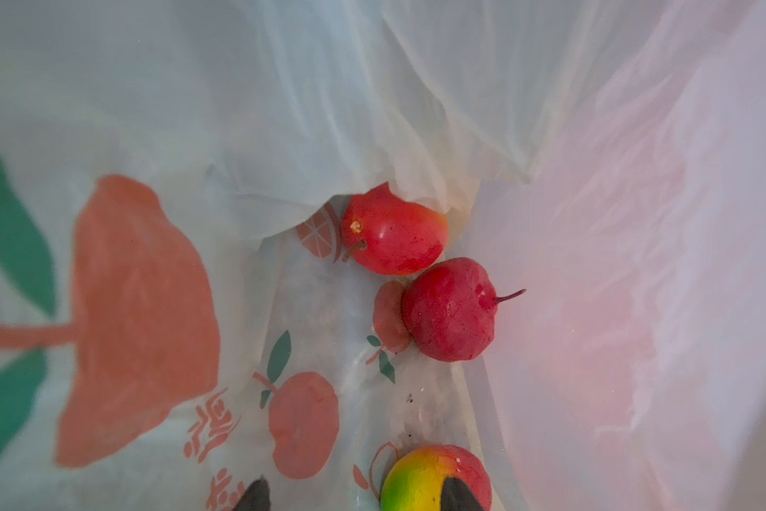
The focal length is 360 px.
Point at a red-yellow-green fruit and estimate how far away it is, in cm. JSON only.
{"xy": [412, 488], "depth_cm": 21.2}
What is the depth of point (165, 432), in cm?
13.4
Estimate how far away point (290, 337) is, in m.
0.179
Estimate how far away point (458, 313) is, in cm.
21.8
